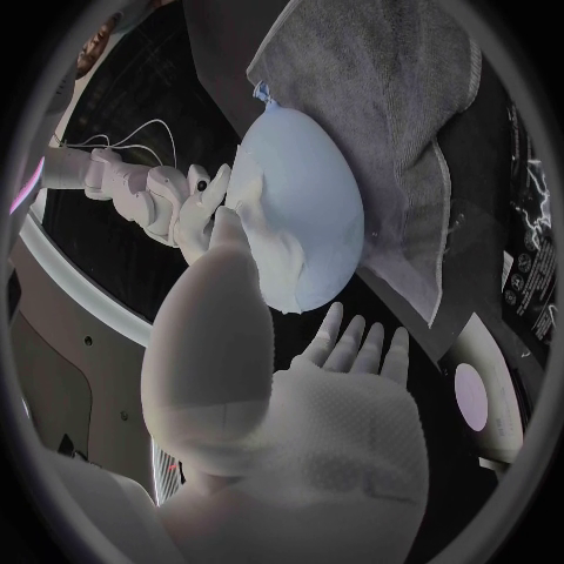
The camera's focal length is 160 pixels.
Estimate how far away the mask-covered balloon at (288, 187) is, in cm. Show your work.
Actual span ≈ 16.0 cm
Edge pixels: (260, 117), (333, 298)
Span in pixels = √((333 − 260)² + (298 − 117)²) = 195 px
Depth = focal length × actual span ÷ span in pixels = 160 × 16.0 ÷ 195 = 13.1 cm
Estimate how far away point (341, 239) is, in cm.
13.0
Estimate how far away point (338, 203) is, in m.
0.120
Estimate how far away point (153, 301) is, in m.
1.120
